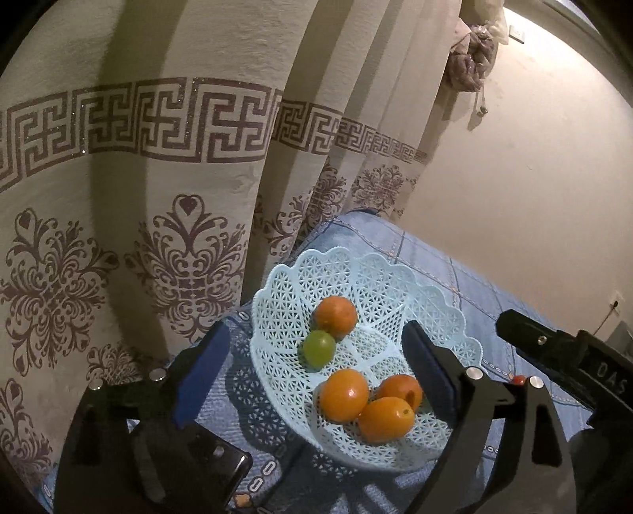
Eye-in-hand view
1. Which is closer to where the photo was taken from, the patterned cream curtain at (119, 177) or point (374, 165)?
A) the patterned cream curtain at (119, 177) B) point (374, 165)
A)
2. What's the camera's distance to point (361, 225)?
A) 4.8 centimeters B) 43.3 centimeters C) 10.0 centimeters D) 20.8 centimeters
B)
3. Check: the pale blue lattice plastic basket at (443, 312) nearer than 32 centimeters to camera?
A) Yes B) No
A)
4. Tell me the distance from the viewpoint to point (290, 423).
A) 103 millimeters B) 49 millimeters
A)
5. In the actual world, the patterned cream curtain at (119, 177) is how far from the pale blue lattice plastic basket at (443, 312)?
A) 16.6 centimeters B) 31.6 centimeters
B)
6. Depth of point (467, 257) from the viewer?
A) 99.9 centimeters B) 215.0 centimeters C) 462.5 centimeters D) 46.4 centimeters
A)
